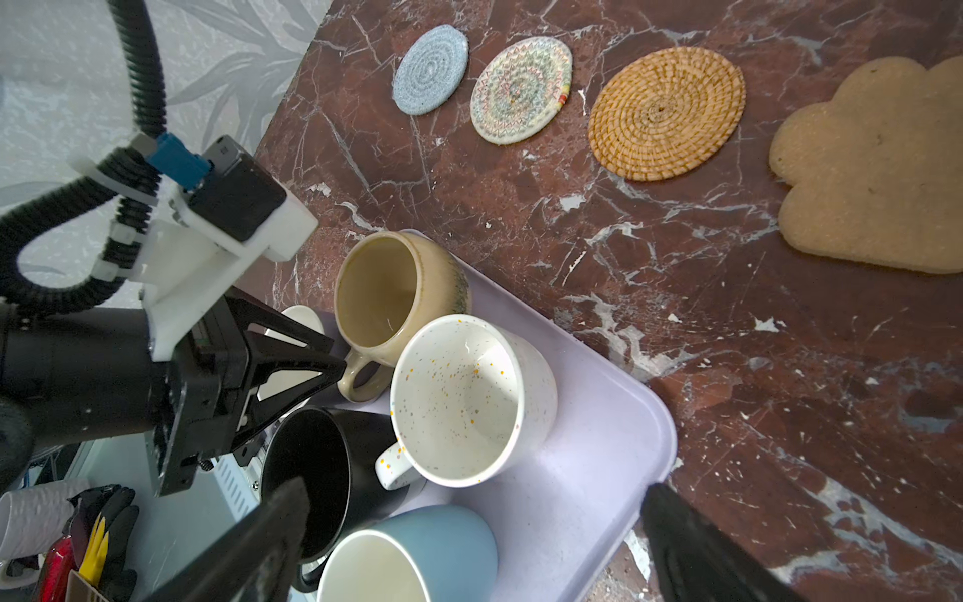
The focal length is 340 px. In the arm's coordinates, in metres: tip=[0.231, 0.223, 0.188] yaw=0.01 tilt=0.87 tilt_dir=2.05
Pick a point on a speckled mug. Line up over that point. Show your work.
Speckled mug: pixel (473, 387)
Where the gripper would land: (582, 442)
Offset right in the image ≈ -0.084 m
Offset up in the image ≈ 0.039 m
Image right, in the arm's axes = (cos(yaw), sin(yaw)) = (cos(0.01), sin(0.01)) = (1.000, 0.010)
Image up, in the arm's axes = (-sin(yaw), cos(yaw)) = (-0.010, 1.000)
Move = offset right × image right + offset up × image up = -0.084 × (1.000, 0.010) + 0.039 × (-0.010, 1.000) = (-0.084, 0.038) m
New position = tip + move = (0.231, 0.223) + (-0.084, 0.038) = (0.147, 0.261) m
Distance to move = √((-0.084)² + 0.038²) = 0.092 m
Already lined up (within 0.02 m)? 0.092 ≥ 0.02, so no
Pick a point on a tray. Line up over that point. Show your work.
Tray: pixel (559, 508)
Where the gripper would land: (582, 442)
Offset right in the image ≈ -0.019 m
Offset up in the image ≈ -0.042 m
Image right, in the arm's axes = (cos(yaw), sin(yaw)) = (cos(0.01), sin(0.01)) = (1.000, 0.010)
Image up, in the arm's axes = (-sin(yaw), cos(yaw)) = (-0.010, 1.000)
Move = offset right × image right + offset up × image up = -0.019 × (1.000, 0.010) + (-0.042) × (-0.010, 1.000) = (-0.019, -0.042) m
New position = tip + move = (0.231, 0.223) + (-0.019, -0.042) = (0.212, 0.181) m
Distance to move = √((-0.019)² + (-0.042)²) = 0.046 m
Already lined up (within 0.02 m)? 0.046 ≥ 0.02, so no
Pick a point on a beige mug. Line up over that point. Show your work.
Beige mug: pixel (396, 258)
Where the gripper would land: (582, 442)
Offset right in the image ≈ -0.119 m
Offset up in the image ≈ 0.132 m
Image right, in the arm's axes = (cos(yaw), sin(yaw)) = (cos(0.01), sin(0.01)) = (1.000, 0.010)
Image up, in the arm's axes = (-sin(yaw), cos(yaw)) = (-0.010, 1.000)
Move = offset right × image right + offset up × image up = -0.119 × (1.000, 0.010) + 0.132 × (-0.010, 1.000) = (-0.120, 0.131) m
New position = tip + move = (0.231, 0.223) + (-0.120, 0.131) = (0.111, 0.354) m
Distance to move = √((-0.120)² + 0.131²) = 0.178 m
Already lined up (within 0.02 m)? 0.178 ≥ 0.02, so no
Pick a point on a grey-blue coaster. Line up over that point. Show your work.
Grey-blue coaster: pixel (429, 73)
Where the gripper would land: (582, 442)
Offset right in the image ≈ -0.133 m
Offset up in the image ≈ 0.378 m
Image right, in the arm's axes = (cos(yaw), sin(yaw)) = (cos(0.01), sin(0.01)) = (1.000, 0.010)
Image up, in the arm's axes = (-sin(yaw), cos(yaw)) = (-0.010, 1.000)
Move = offset right × image right + offset up × image up = -0.133 × (1.000, 0.010) + 0.378 × (-0.010, 1.000) = (-0.137, 0.377) m
New position = tip + move = (0.231, 0.223) + (-0.137, 0.377) = (0.094, 0.600) m
Distance to move = √((-0.137)² + 0.377²) = 0.401 m
Already lined up (within 0.02 m)? 0.401 ≥ 0.02, so no
